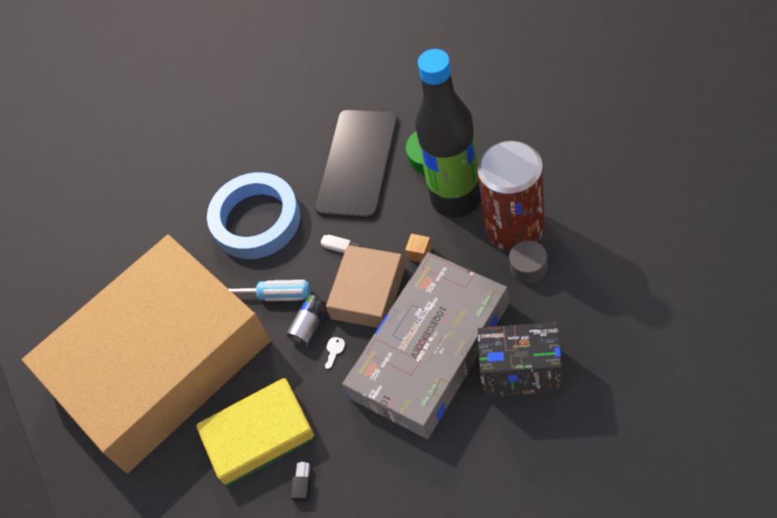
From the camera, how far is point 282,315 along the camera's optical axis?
1.10m

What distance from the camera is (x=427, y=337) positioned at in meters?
1.02

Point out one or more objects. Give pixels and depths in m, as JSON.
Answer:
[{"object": "box", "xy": [426, 345], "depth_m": 1.013}, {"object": "phone", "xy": [357, 164], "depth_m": 1.182}]

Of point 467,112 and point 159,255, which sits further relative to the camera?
point 159,255

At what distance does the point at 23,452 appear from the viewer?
2.07 metres

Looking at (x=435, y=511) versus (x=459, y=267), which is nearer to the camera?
(x=435, y=511)

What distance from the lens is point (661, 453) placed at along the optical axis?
956mm

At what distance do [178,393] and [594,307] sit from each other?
17.46 inches

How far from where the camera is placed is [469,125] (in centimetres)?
102.0

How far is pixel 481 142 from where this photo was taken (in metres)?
1.18

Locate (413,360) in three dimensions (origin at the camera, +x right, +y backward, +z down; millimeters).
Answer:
(25, -1006, 103)

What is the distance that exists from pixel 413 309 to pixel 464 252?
0.360 ft

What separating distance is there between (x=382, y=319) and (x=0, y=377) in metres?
1.42

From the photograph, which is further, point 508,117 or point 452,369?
point 508,117

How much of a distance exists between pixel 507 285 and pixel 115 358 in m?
0.42

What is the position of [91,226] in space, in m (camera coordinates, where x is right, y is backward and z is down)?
(-0.363, -1.207, -0.040)

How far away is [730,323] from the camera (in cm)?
101.4

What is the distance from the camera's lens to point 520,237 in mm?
1068
